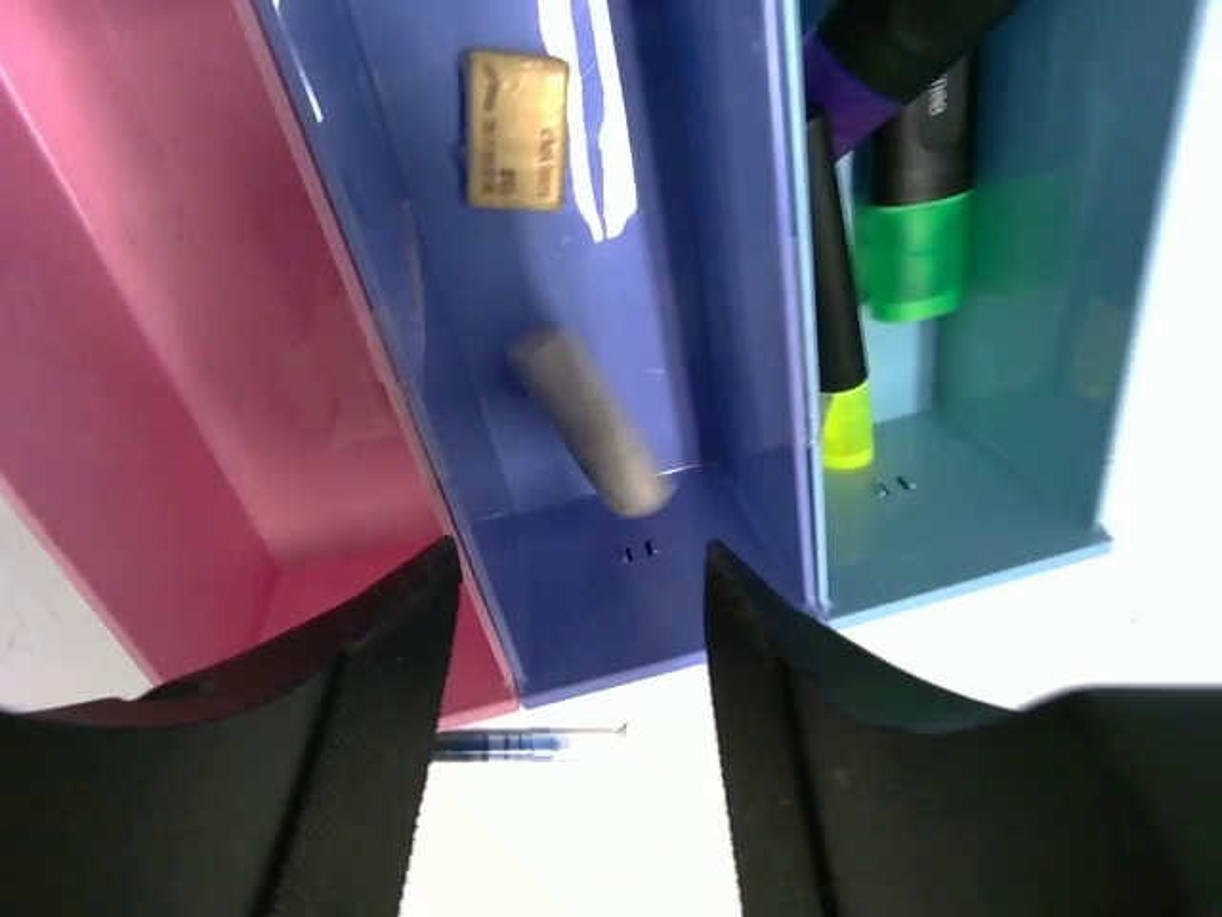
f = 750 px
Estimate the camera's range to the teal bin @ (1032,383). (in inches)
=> The distance between the lens and the teal bin @ (1032,383) is 7.6 inches.
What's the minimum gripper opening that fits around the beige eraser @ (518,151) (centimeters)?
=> The span of the beige eraser @ (518,151) from edge to edge is 2.2 centimeters.
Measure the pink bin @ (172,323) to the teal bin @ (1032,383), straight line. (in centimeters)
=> Going straight from the pink bin @ (172,323) to the teal bin @ (1032,383) covers 22.1 centimeters.
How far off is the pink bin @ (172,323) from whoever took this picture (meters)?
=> The z-distance from the camera to the pink bin @ (172,323) is 0.188 meters.
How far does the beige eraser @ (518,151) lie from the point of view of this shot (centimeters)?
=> The beige eraser @ (518,151) lies at roughly 16.9 centimeters from the camera.
